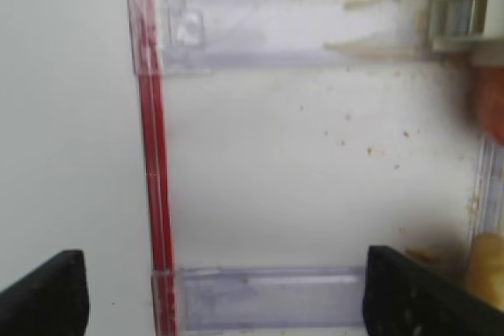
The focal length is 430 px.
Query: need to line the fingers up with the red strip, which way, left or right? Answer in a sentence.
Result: To grasp the red strip, the jaws have to slide left.
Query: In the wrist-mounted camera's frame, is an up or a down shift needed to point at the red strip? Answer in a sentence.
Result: To be aimed dead at the red strip, I should move in my camera view up.
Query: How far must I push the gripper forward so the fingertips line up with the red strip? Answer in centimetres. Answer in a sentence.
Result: The gripper's remaining advance to be level with the red strip is 11.0 centimetres.
